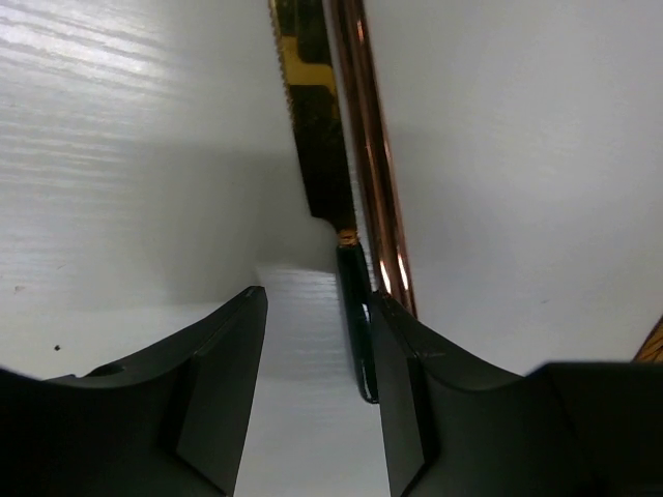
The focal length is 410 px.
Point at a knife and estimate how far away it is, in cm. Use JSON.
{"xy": [300, 30], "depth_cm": 11.7}
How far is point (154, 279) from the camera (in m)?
0.139
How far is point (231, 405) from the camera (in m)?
0.105
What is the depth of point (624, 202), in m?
0.180
